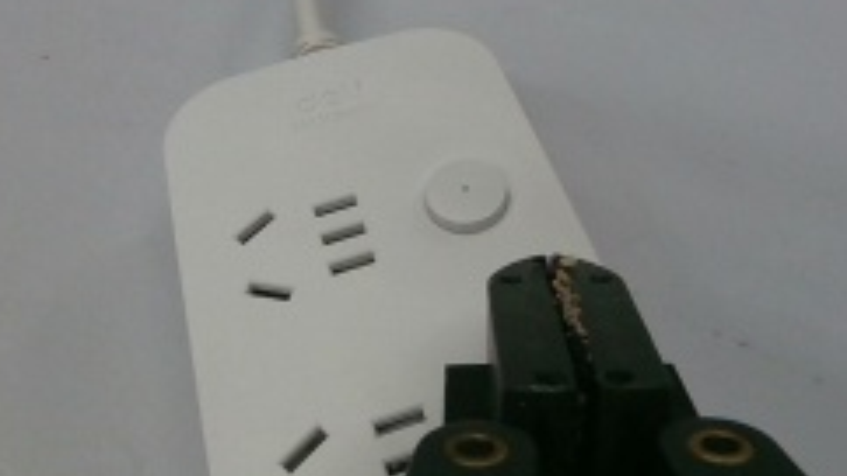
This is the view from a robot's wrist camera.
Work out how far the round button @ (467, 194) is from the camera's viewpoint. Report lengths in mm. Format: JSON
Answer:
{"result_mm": 128}
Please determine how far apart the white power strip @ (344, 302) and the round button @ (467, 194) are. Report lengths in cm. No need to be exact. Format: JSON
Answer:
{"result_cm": 3}
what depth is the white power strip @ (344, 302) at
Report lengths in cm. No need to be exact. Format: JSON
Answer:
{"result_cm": 12}
